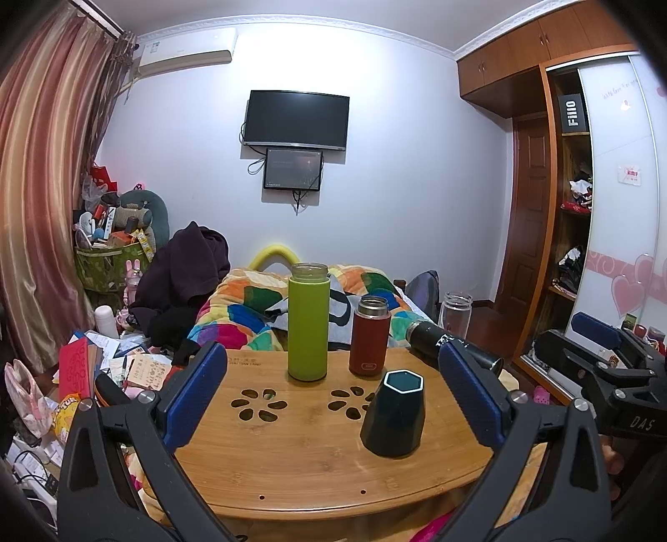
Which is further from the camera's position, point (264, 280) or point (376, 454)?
point (264, 280)

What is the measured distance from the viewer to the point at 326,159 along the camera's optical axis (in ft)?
5.778

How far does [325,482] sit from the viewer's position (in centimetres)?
19.3

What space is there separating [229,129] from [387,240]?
150.3cm

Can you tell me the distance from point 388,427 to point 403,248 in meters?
1.919

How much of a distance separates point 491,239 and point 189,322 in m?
2.561

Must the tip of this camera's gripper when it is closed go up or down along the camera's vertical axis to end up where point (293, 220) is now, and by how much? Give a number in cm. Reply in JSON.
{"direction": "up", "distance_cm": 38.9}

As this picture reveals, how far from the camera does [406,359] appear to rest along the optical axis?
0.461m

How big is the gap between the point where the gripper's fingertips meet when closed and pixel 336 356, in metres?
0.355

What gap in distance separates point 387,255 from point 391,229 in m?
0.215

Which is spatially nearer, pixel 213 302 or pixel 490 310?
pixel 213 302

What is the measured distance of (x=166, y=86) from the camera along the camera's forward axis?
4.379 feet

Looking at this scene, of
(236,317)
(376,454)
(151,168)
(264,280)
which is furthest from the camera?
(151,168)

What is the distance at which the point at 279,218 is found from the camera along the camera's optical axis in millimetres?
1819

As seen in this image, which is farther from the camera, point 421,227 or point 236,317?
point 421,227

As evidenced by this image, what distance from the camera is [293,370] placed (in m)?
0.379

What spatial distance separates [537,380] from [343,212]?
5.912 ft

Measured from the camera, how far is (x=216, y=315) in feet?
2.412

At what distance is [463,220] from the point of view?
2.088 meters

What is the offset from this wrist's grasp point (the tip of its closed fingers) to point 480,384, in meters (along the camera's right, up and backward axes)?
(0.053, -0.007, 0.055)

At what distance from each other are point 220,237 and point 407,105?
1.770 metres

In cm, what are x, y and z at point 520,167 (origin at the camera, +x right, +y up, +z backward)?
(183.2, 99.4, -187.7)

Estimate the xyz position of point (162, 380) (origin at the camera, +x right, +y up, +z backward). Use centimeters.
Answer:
(-48.3, -31.4, -55.2)

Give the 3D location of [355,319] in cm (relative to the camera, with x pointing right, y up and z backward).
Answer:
(3.4, -7.9, -39.6)

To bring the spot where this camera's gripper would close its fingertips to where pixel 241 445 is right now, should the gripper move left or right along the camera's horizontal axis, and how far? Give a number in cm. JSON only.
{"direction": "left", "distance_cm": 10.7}

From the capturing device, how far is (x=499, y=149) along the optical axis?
6.505 feet

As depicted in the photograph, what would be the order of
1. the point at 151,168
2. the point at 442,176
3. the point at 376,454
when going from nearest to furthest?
the point at 376,454 < the point at 151,168 < the point at 442,176
